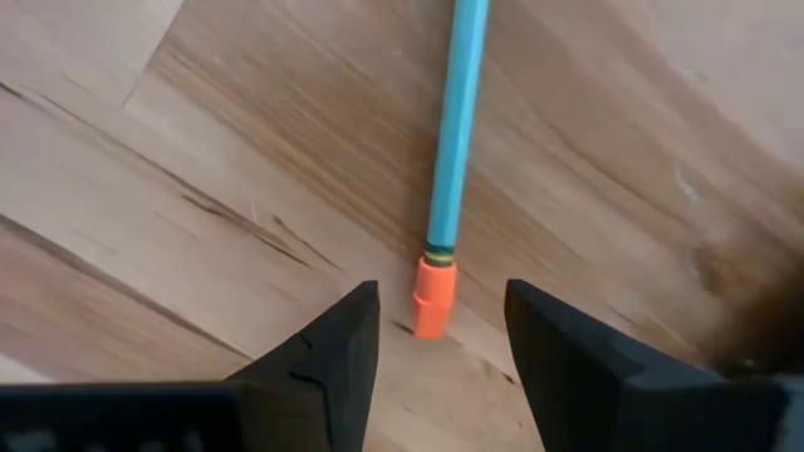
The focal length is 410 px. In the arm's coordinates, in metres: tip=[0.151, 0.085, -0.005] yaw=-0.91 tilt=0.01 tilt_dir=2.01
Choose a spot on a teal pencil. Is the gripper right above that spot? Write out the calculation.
Teal pencil: at (455, 126)
Going straight down, the gripper lands at: (445, 271)
Error right in the picture ≈ 0.000 m
Error up in the picture ≈ 0.043 m
Picture right, in the arm's axes = (cos(yaw), sin(yaw)) = (cos(-0.91), sin(-0.91)) = (0.614, -0.790)
Picture up, in the arm's axes = (-sin(yaw), cos(yaw)) = (0.790, 0.614)
Move = error right × picture right + error up × picture up = 0.000 × (0.614, -0.790) + 0.043 × (0.790, 0.614) = (0.034, 0.026) m
Target = tip + move = (0.151, 0.085) + (0.034, 0.026) = (0.185, 0.111) m
Distance to move = √(0.034² + 0.026²) = 0.043 m
Lined up (within 0.02 m)? 0.043 ≥ 0.02, so no
